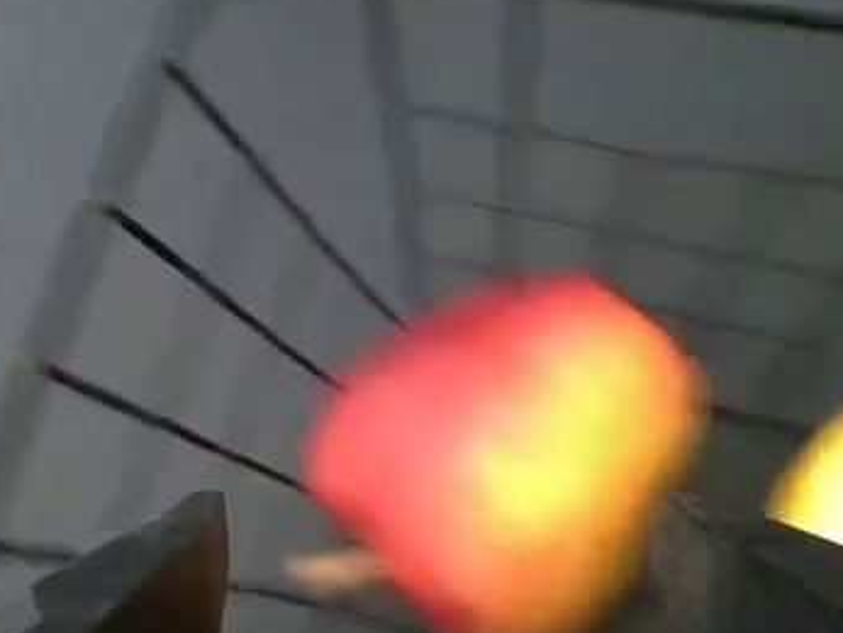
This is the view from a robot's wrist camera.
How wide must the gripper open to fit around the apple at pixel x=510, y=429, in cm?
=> Best guess: 7.0 cm.
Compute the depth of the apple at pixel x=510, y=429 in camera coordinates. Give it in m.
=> Approximately 0.154 m.
